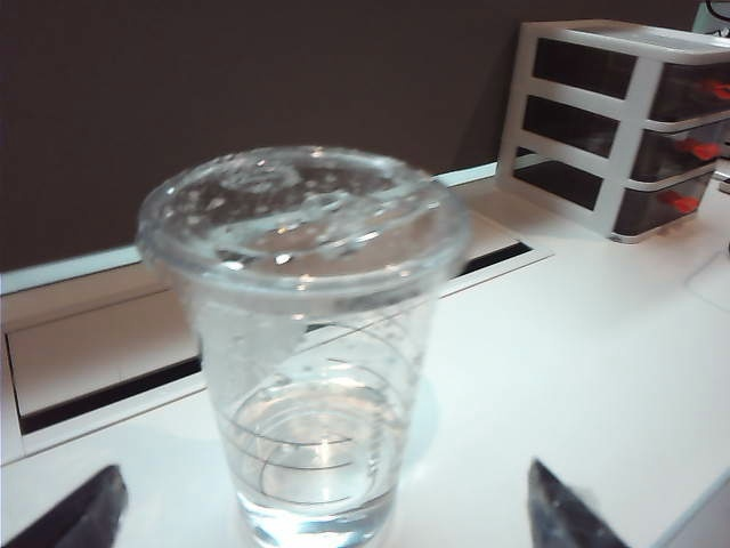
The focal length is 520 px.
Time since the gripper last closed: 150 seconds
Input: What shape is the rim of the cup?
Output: The rim of the cup is round.
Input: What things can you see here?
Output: A clear lidded cup, a small drawer unit, a white desk and dark gripper tips.
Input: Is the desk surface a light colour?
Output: Yes, the desk surface is white.
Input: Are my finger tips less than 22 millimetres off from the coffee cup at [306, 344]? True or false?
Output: False
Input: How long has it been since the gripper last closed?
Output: It has been 150 seconds since the gripper last closed.
